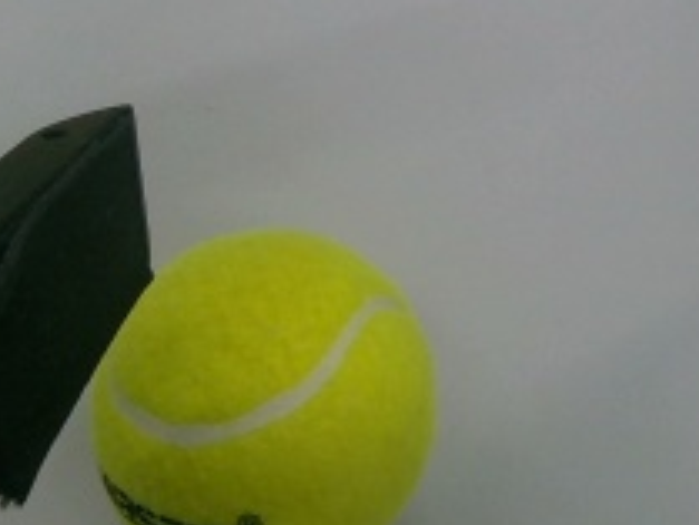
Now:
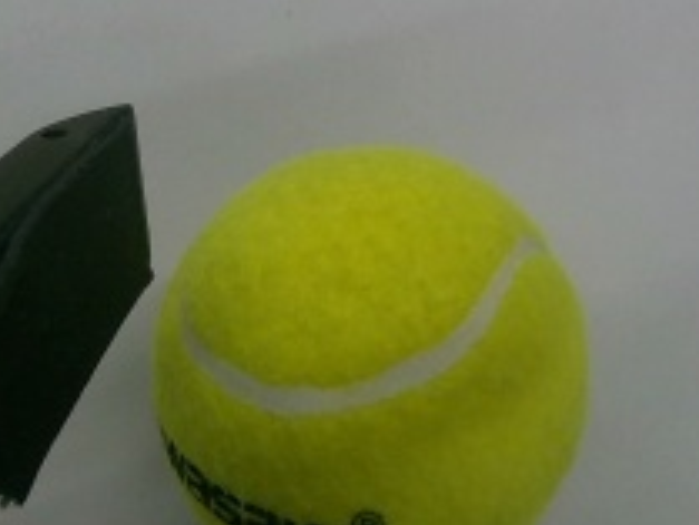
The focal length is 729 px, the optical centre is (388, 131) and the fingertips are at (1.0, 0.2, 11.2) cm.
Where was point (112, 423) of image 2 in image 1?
[60, 462]
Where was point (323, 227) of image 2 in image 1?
[212, 302]
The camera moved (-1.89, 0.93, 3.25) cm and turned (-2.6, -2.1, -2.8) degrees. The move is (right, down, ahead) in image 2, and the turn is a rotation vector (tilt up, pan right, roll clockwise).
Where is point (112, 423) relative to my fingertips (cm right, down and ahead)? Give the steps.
Same point in image 1: (60, 462)
Lens distortion: small
Corrected for the turn = (60, 462) rotated by (2.6, 2.1, 2.8) degrees = (83, 403)
Disparity in x = 83 - 112 = -29 px
Pixels from centre = 83 - 388 = -305 px
Depth = (focal length · move right - pixels from centre · move ahead) / disparity = (729 · (-1.89) - (-305) · 3.25) / (-29) = (-1377.81 - (-991.25)) / (-29) = -386.56 / (-29) = 13.3 cm
Right of the camera = (x - centre x) · depth / focal length = (112 - 388) · 13.3 / 729 = -5.0 cm
Down from the camera = (y - centre y) · depth / focal length = (423 - 131) · 13.3 / 729 = 5.3 cm
Offset = (right, down, depth) - fingertips = (-5.0, 5.3, 13.3) - (1.0, 0.2, 11.2) = (-6.0, 5.1, 2.1) cm
If I closed now, would that point be between the fingertips? no
